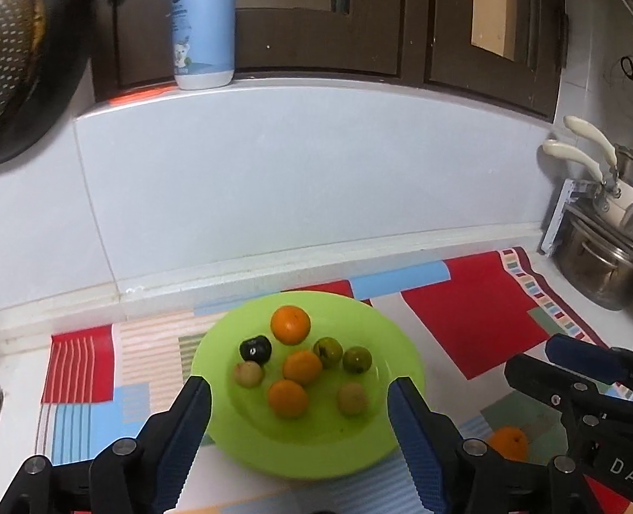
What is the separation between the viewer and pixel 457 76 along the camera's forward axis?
40.5 centimetres

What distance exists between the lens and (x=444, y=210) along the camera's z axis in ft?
1.45

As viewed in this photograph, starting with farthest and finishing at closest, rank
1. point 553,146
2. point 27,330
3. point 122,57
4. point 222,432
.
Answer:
point 553,146 → point 27,330 → point 122,57 → point 222,432

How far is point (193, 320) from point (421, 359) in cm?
25.3

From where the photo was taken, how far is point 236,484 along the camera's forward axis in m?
0.21

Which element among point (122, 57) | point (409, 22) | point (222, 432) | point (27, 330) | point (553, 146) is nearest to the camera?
point (222, 432)

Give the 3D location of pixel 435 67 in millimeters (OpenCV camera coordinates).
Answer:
(167, -270, 388)

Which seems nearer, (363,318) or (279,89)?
(279,89)

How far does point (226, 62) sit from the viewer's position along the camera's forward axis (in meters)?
0.27

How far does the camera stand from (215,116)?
0.909 feet

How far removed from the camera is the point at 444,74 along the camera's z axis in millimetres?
397

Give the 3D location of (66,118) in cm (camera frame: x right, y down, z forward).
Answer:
(-22.1, -13.5, 21.7)

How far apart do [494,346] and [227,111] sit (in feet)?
1.27

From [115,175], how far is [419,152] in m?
0.34

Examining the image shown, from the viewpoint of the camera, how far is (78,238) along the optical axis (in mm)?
279

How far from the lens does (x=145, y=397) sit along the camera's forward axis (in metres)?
0.27

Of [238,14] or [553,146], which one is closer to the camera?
[238,14]

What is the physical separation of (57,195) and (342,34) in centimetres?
35.7

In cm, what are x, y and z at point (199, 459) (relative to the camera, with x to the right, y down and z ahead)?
(-9.6, 16.4, 22.2)

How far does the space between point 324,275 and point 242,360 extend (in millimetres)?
149

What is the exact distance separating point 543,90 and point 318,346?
2.036 feet

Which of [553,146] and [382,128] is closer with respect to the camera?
[382,128]

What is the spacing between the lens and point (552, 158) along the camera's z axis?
18.47 inches
